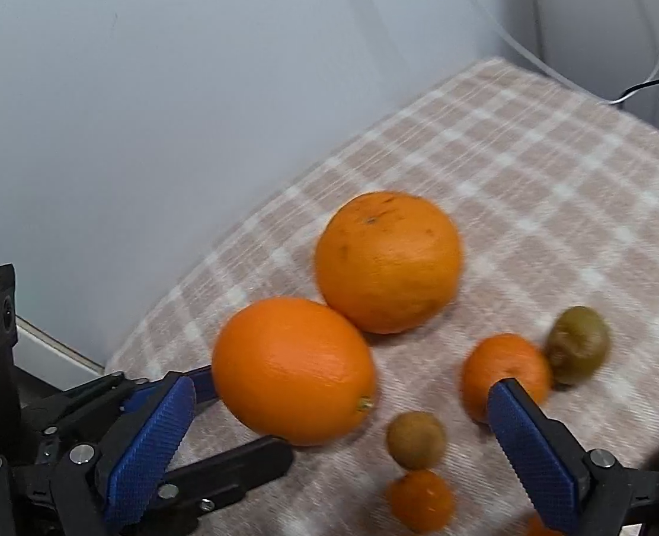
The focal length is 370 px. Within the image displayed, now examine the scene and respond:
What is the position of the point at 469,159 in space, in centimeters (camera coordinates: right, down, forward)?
(9.6, -7.6, 23.2)

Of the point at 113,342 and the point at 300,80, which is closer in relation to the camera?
the point at 300,80

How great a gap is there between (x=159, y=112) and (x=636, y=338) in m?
0.30

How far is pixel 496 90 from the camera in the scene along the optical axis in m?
0.27

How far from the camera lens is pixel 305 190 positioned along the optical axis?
0.27 meters

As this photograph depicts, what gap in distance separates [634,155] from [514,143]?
3.70 inches

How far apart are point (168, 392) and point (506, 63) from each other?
0.37 metres

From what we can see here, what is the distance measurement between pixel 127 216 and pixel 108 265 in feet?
0.14

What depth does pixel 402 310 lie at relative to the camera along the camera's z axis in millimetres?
152

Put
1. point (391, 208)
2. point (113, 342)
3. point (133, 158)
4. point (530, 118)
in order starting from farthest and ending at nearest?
point (113, 342) → point (530, 118) → point (133, 158) → point (391, 208)

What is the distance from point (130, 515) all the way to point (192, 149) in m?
0.23

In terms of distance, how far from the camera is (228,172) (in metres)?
0.26

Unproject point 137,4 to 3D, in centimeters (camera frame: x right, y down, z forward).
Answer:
(-11.6, -15.9, 15.4)

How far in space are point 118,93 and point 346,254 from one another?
0.575 feet

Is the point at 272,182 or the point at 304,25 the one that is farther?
the point at 272,182

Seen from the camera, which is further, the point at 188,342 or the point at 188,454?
the point at 188,342

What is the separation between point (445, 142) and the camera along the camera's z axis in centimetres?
24.9

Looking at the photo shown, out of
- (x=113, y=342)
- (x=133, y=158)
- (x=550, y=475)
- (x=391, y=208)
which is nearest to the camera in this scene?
(x=550, y=475)

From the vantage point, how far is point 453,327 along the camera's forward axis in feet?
0.56

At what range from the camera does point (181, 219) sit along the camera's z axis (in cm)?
25.5

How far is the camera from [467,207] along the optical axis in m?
0.21

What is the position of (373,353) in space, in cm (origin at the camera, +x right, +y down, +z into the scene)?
(2.2, 4.3, 17.9)

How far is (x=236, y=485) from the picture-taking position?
10.5cm
